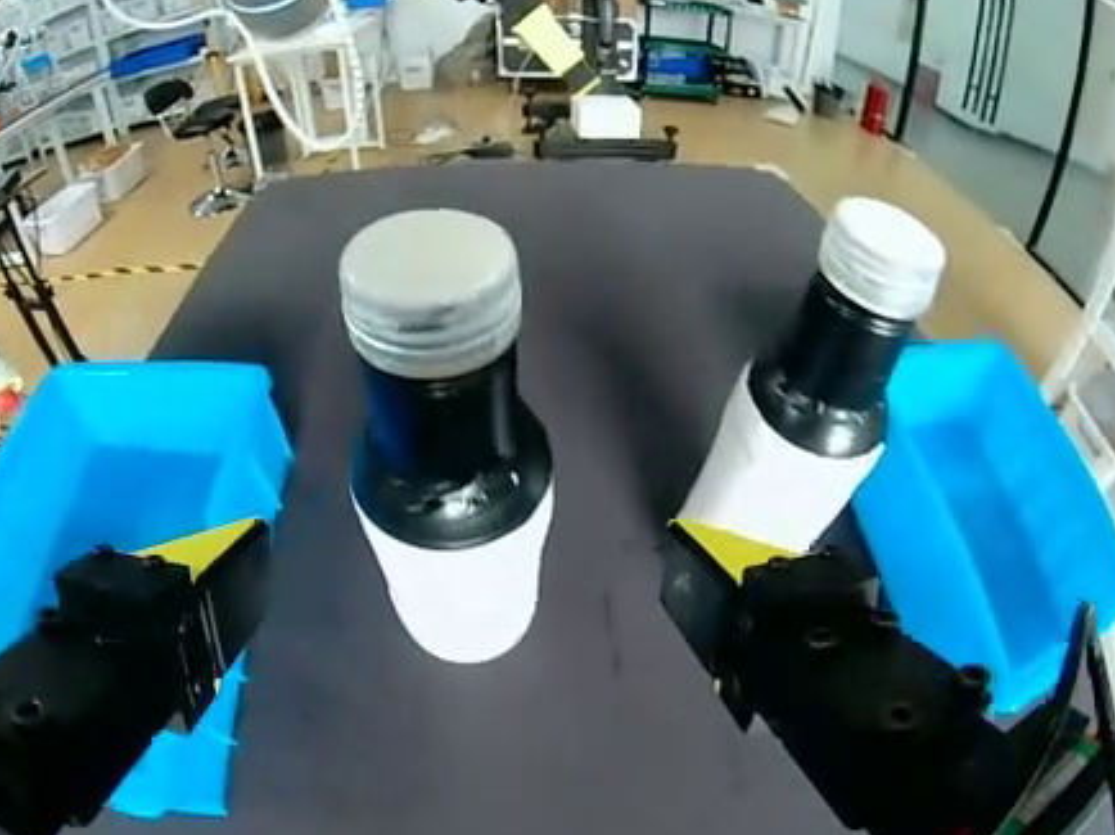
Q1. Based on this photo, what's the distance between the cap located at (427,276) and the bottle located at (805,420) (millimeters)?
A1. 129

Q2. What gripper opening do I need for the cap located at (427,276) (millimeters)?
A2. 37

